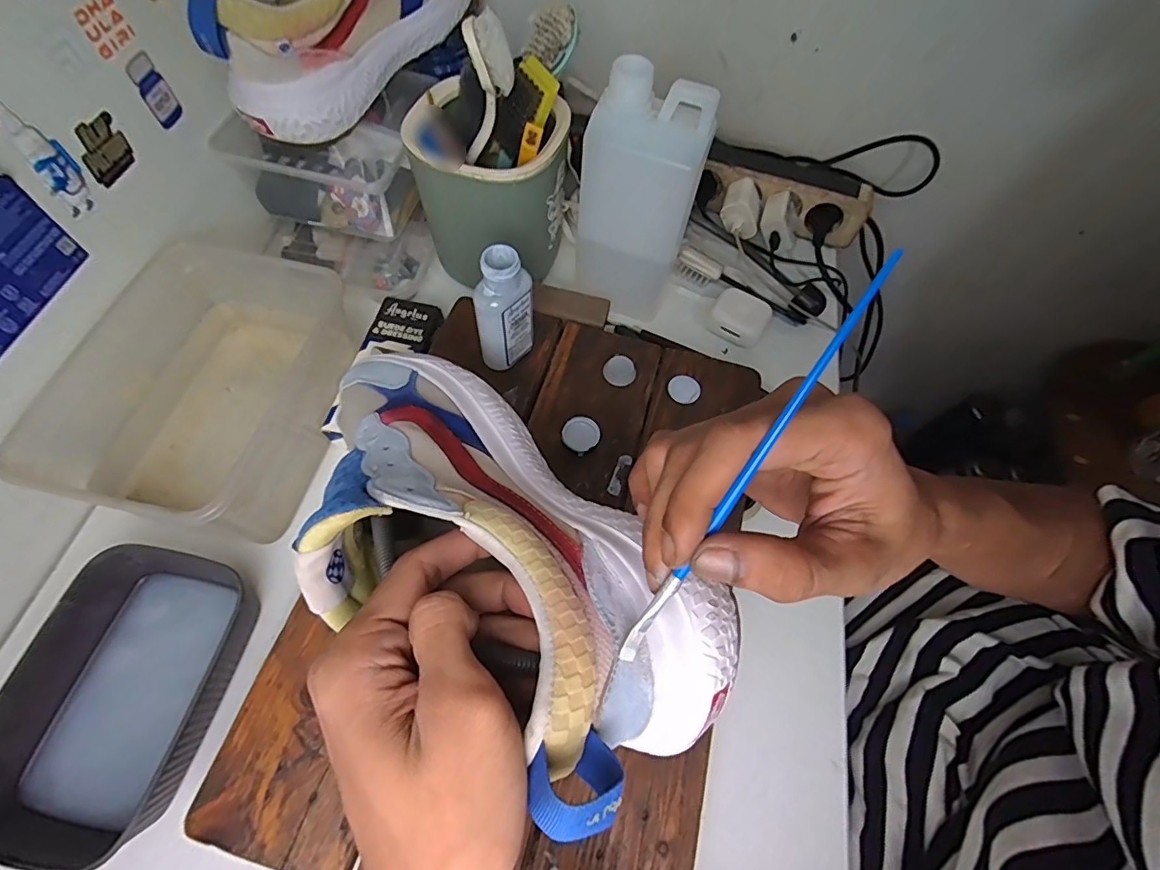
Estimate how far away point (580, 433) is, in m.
0.40
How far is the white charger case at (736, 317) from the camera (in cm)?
50.8
